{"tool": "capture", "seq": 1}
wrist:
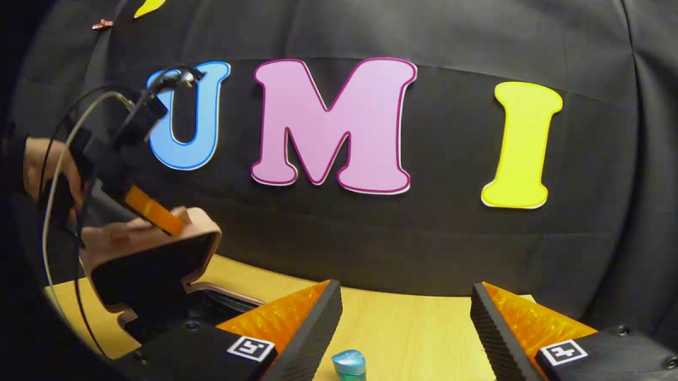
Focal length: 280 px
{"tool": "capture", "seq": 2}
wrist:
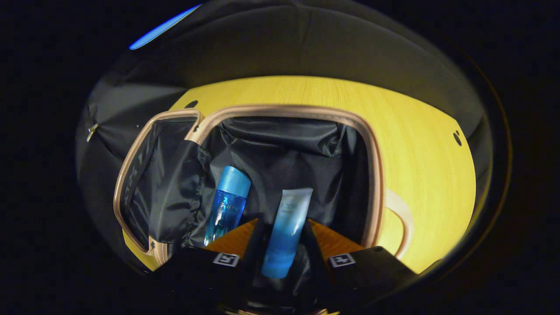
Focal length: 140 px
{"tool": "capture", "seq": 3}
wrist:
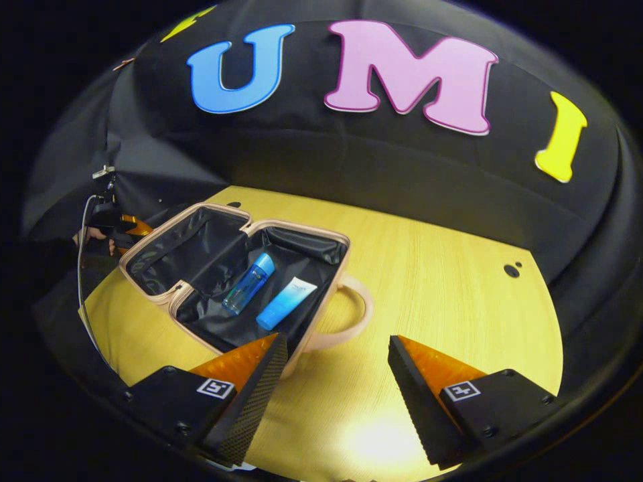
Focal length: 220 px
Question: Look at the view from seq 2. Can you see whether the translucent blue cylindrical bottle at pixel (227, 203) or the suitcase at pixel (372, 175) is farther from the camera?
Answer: The translucent blue cylindrical bottle

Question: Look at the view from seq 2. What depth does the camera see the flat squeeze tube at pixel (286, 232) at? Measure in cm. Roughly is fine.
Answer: Roughly 13 cm

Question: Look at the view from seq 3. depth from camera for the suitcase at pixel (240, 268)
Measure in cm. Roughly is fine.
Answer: Roughly 42 cm

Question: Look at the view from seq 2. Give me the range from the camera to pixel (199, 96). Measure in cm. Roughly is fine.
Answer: Roughly 34 cm

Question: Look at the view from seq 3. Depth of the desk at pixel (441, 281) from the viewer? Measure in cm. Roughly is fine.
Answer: Roughly 41 cm

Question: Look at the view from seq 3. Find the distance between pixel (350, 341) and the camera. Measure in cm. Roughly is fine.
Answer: Roughly 31 cm

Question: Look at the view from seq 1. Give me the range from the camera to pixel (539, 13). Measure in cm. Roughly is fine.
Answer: Roughly 38 cm

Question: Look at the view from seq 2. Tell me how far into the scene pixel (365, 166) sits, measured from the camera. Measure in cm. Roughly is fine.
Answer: Roughly 13 cm

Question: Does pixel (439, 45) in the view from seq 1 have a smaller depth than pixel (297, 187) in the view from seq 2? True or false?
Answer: False

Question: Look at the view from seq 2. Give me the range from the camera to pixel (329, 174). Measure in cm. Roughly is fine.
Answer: Roughly 18 cm

